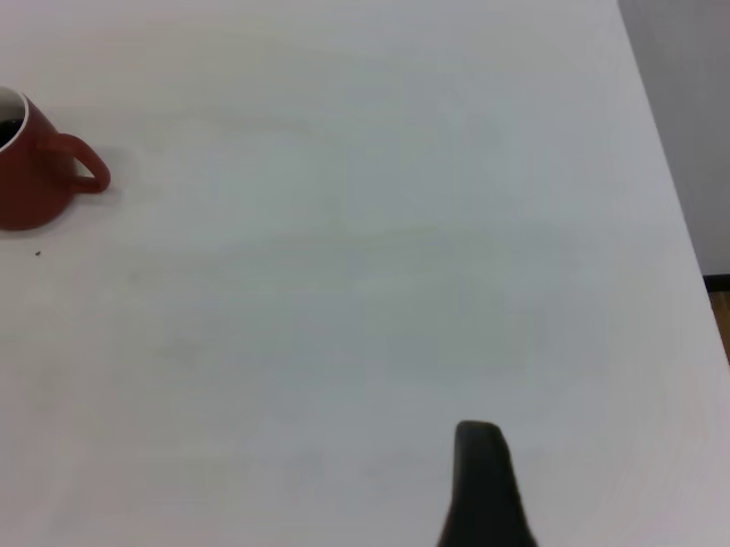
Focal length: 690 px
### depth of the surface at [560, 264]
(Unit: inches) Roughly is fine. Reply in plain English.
Measured from the camera, the surface at [560, 264] is 22 in away.

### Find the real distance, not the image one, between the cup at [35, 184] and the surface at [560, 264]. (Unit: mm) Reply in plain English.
The surface at [560, 264] lies at a distance from the cup at [35, 184] of about 412 mm.

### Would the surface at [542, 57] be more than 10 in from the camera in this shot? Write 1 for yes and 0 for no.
1

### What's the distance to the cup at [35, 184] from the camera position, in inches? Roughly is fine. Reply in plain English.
Measured from the camera, the cup at [35, 184] is 21 in away.

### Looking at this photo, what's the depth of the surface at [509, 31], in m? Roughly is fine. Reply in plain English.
Seen from the camera, the surface at [509, 31] lies at a depth of 0.68 m.

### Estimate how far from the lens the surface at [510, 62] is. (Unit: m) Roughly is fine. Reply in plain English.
In camera coordinates, the surface at [510, 62] has a depth of 0.66 m.

